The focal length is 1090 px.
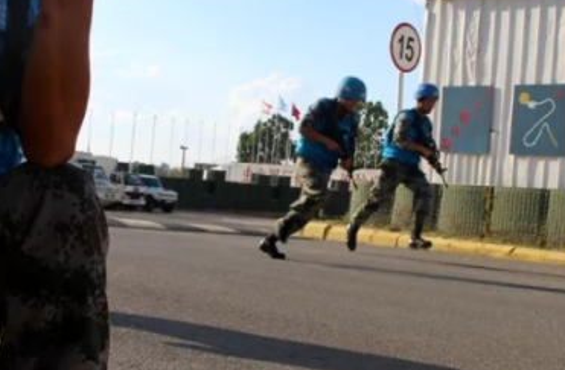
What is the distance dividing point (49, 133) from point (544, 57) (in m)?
15.3

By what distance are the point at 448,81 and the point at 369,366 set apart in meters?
13.5

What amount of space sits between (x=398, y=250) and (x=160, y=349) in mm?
9060

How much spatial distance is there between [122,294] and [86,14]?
187 inches

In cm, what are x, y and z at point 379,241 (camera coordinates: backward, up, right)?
(-1544, -80, 139)

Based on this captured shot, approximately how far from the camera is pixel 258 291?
713 centimetres

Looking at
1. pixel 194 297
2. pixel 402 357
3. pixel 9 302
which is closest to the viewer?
pixel 9 302

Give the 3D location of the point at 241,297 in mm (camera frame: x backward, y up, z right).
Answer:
(-6742, -696, -251)

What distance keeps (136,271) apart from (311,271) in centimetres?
174

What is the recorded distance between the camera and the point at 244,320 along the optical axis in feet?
19.0

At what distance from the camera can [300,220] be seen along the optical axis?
10349mm

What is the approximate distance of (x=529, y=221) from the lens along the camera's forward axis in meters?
14.7

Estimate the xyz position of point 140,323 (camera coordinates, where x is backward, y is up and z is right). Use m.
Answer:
(-5.51, -0.70, -0.71)

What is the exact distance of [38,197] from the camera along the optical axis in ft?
6.05

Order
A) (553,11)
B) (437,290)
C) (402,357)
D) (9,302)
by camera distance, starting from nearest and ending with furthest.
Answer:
(9,302) < (402,357) < (437,290) < (553,11)

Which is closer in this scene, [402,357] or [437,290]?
[402,357]

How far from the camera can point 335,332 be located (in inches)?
216

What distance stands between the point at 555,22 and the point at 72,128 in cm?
1532

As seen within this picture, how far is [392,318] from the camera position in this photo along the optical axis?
6.11m

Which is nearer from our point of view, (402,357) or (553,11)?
(402,357)

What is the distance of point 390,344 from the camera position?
5.17m

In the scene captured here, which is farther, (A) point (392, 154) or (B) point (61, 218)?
(A) point (392, 154)

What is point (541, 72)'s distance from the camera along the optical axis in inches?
649
